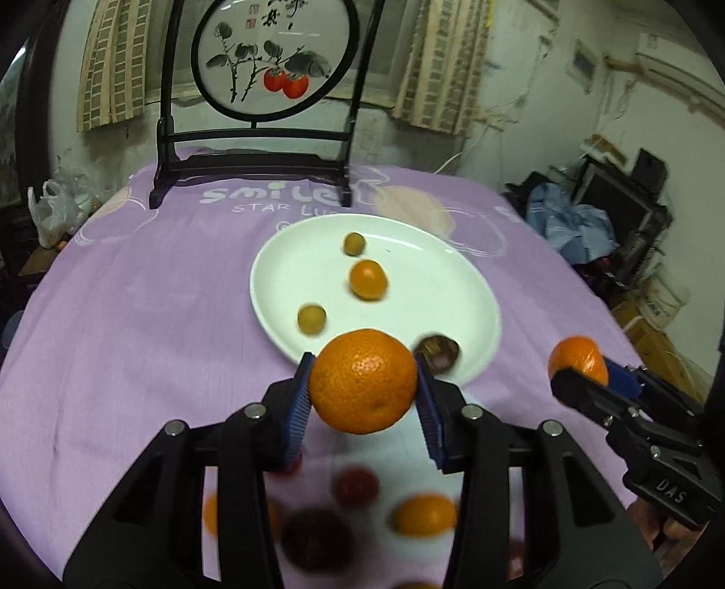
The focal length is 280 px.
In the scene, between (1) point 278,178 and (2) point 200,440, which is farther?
(1) point 278,178

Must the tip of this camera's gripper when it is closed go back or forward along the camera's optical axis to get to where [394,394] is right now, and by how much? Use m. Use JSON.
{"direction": "back", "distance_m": 0.033}

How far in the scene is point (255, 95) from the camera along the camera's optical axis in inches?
14.12

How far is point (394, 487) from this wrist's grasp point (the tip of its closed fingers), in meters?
0.114

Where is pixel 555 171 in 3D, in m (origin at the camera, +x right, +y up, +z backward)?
(1.058, 0.635, -1.162)

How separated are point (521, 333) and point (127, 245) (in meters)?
0.523

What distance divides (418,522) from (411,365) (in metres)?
0.113

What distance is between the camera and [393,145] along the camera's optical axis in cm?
107.3

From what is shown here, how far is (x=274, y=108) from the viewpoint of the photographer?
37.2cm

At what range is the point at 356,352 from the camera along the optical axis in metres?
0.100

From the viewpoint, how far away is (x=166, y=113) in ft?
1.049

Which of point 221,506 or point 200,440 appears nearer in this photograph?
point 221,506

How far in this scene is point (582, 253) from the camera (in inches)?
32.49

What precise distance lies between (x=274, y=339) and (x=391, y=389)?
125mm

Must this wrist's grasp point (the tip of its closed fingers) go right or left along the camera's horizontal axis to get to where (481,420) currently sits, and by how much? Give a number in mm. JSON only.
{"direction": "right", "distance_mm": 35}

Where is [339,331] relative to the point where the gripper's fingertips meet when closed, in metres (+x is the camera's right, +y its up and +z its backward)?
(-0.021, -0.005, -0.122)

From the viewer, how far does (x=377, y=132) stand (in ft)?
3.353

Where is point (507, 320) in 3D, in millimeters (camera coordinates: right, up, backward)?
(183, -41, -318)

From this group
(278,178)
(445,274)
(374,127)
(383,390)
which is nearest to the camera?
(383,390)

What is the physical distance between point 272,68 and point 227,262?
325 mm

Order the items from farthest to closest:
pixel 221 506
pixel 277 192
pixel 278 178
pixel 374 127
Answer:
pixel 374 127
pixel 278 178
pixel 277 192
pixel 221 506

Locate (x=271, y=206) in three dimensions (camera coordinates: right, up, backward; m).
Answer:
(-0.137, 0.122, -0.391)

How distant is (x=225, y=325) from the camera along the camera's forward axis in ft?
0.762

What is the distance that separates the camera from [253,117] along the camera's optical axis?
0.382 metres

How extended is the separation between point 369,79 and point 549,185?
89.6 cm

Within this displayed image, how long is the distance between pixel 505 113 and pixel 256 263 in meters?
1.366
